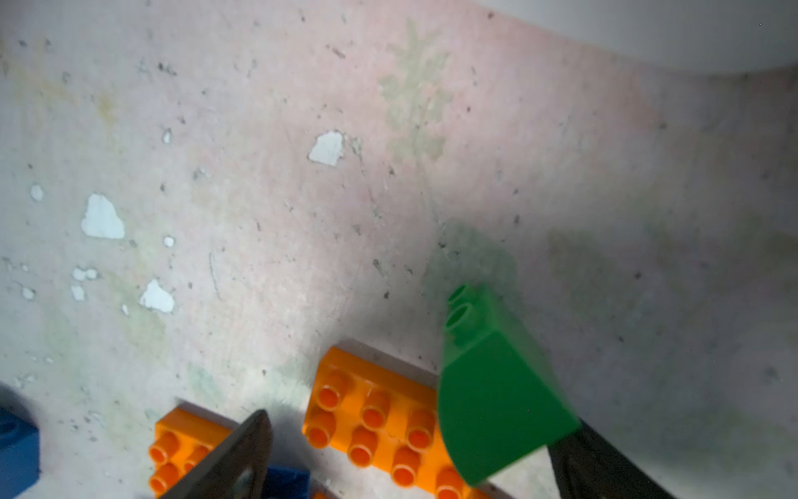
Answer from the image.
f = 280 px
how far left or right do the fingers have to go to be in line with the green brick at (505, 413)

About 0.024 m to the right, I think.

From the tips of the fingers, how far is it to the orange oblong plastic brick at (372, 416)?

It's 0.010 m.

